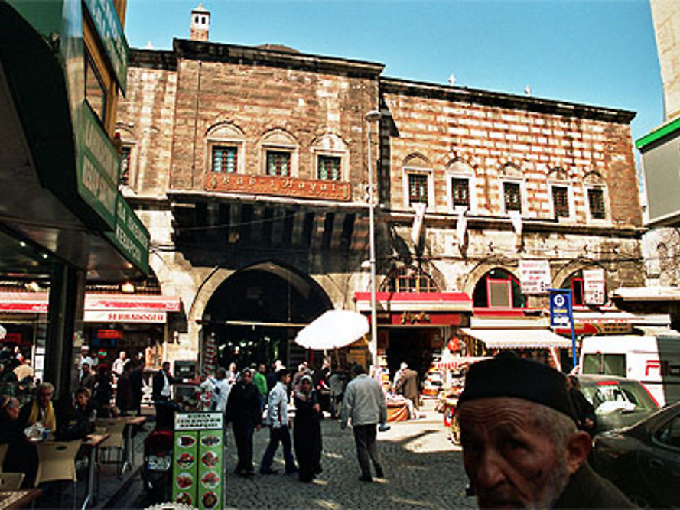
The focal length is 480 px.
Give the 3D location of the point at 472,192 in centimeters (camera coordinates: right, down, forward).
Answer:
(581, -276, 2121)

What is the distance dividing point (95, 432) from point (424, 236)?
15107 millimetres

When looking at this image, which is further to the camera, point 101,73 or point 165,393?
point 165,393

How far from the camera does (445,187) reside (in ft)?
68.5

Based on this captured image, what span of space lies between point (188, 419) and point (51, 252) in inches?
195

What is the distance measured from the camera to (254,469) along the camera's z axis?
8956 mm

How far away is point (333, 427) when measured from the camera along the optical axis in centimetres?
1367

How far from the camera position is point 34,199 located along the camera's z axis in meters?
6.05

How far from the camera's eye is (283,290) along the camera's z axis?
22.8 metres

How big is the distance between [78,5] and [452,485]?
8.06 m

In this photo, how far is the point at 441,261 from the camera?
2023 cm

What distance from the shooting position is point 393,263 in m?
19.6

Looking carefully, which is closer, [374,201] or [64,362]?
[64,362]

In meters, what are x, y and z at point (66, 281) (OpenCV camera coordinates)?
(-5.71, 0.56, 9.83)

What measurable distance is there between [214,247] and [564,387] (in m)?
17.8

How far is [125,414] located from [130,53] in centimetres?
1448

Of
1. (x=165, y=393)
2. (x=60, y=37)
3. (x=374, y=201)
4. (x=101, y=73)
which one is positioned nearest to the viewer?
(x=60, y=37)

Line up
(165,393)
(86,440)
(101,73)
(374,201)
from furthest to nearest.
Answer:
(374,201) > (165,393) > (101,73) > (86,440)

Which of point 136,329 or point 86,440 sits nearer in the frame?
point 86,440

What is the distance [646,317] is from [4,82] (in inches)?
939

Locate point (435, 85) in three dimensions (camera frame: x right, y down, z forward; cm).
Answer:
(426, -758, 2148)

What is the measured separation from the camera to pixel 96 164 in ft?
18.2

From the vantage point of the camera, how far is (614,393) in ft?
30.6
